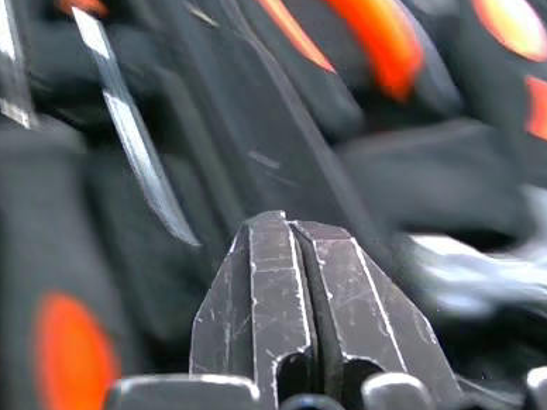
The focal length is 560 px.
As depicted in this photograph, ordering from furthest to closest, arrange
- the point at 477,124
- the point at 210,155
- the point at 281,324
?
the point at 477,124 > the point at 210,155 > the point at 281,324

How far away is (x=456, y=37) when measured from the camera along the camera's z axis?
17.2 cm

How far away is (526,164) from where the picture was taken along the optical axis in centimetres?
14.7

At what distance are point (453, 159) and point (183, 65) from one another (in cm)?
7.3

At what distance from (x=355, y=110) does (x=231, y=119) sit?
42 mm

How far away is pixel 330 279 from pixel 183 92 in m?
0.07

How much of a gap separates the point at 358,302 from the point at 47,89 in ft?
0.34

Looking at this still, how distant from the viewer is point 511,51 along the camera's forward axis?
16.9 centimetres

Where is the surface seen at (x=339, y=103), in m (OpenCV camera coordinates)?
(0.017, -0.026, 0.145)

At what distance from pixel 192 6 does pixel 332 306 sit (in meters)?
0.10

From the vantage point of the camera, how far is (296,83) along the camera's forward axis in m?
0.14

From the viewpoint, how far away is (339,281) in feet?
0.25

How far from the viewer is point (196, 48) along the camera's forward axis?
0.14 meters

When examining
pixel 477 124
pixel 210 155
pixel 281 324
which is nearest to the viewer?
pixel 281 324

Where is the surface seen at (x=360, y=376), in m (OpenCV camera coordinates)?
(0.010, 0.020, 0.064)

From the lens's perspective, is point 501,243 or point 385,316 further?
point 501,243

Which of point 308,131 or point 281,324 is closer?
point 281,324

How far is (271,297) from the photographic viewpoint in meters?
0.07

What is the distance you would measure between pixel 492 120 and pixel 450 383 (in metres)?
0.12

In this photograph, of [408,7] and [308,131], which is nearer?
[308,131]

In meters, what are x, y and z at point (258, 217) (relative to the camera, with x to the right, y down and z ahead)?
(-0.003, 0.002, 0.103)

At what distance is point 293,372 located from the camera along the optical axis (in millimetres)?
64

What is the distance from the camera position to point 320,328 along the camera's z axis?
69mm
